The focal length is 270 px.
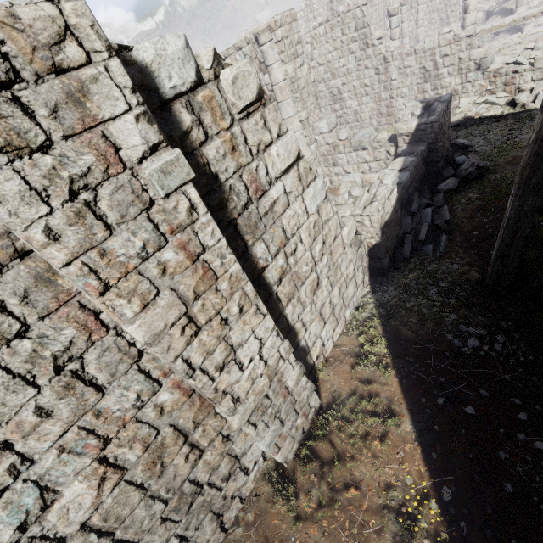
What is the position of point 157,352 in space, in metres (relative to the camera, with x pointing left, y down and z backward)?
(1.10, 0.78, -2.61)

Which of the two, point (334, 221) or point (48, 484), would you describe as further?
point (334, 221)

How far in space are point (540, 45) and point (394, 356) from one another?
1540 cm

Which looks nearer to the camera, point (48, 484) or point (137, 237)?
point (137, 237)

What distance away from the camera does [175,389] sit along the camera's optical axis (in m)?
3.27

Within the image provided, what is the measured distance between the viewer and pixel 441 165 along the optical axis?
928 cm

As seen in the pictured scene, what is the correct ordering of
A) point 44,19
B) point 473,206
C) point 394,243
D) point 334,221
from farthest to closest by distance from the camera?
point 473,206 > point 394,243 > point 334,221 > point 44,19

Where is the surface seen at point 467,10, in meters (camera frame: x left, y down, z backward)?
(-9.26, -12.30, -12.80)

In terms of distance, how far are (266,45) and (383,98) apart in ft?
27.1

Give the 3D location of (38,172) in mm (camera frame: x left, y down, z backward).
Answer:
(1499, -636, -1747)

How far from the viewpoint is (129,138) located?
2109 mm

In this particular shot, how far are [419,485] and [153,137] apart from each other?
5.58 m

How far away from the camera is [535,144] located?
12.5 ft

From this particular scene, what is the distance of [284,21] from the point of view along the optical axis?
9.41 m

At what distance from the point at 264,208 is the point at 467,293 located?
508cm

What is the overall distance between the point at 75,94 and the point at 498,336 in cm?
672

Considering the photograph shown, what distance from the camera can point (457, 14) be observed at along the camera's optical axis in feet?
80.1

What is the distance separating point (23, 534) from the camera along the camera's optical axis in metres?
2.35

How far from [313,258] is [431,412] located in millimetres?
3315

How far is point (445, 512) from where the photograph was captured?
3.70 meters

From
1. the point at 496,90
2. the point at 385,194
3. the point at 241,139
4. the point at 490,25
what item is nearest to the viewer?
the point at 241,139

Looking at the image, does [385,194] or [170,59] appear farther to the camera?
[385,194]

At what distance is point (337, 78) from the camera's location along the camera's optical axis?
15.5 m
